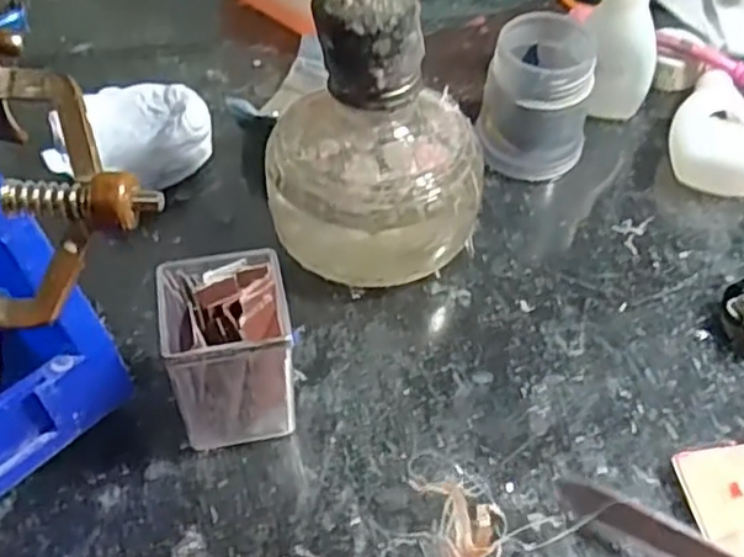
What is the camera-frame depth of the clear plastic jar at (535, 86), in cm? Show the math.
Opposite edges: (550, 11), (522, 181)
True span across the line of sight ~ 6.8 cm
Span in pixels = sqrt((550 - 522)**2 + (181 - 11)**2) = 172 px
Focal length ~ 790 px
Depth = focal length * true span / span in pixels = 790 * 6.8 / 172 = 31.2 cm
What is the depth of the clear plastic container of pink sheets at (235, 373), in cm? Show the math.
Opposite edges: (224, 253), (224, 447)
True span across the line of sight ~ 5.7 cm
Span in pixels = 447 - 253 = 194 px
Depth = focal length * true span / span in pixels = 790 * 5.7 / 194 = 23.2 cm
